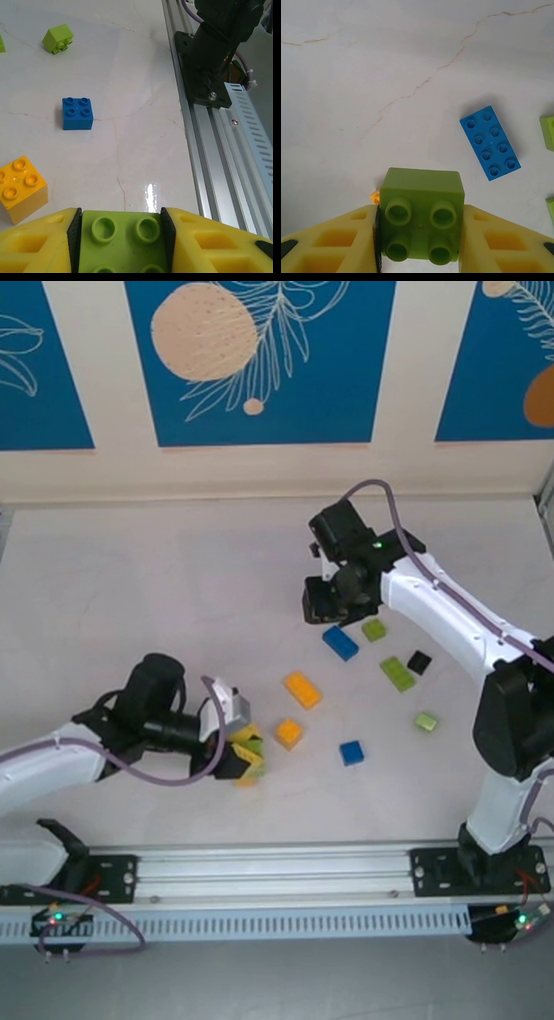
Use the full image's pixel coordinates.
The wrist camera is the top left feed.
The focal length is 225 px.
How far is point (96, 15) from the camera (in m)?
0.423
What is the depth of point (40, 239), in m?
0.070
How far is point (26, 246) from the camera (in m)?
0.071
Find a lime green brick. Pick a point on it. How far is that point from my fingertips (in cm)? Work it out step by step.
Where the fingertips would meet: at (122, 219), depth ≈ 9.4 cm
Lime green brick: at (121, 239), depth ≈ 8.0 cm
Forward = object depth - fingertip depth = 8.0 - 9.4 = -1.4 cm
Right of the fingertips ≈ -0.1 cm
Down from the fingertips ≈ 0.2 cm
Distance = √(forward² + right² + down²) = √((-1.4)² + (-0.1)² + 0.2²) = 1.4 cm
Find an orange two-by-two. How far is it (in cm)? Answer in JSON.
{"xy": [17, 187], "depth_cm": 16.0}
